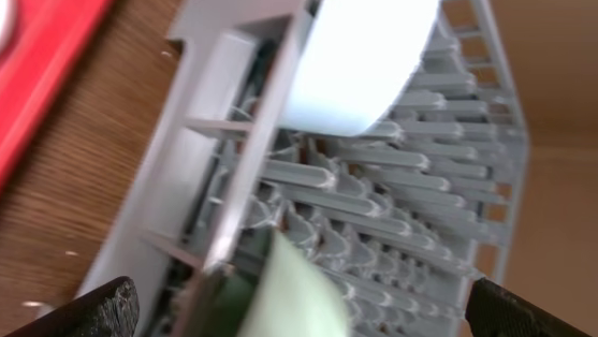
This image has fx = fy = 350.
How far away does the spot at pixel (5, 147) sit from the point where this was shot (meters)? 0.144
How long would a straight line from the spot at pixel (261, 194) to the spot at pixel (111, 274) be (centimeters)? 11.7
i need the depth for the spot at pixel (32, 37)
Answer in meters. 0.153
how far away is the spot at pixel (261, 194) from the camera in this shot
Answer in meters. 0.253
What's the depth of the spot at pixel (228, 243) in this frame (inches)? 4.9
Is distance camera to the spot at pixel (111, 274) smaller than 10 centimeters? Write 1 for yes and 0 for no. 0
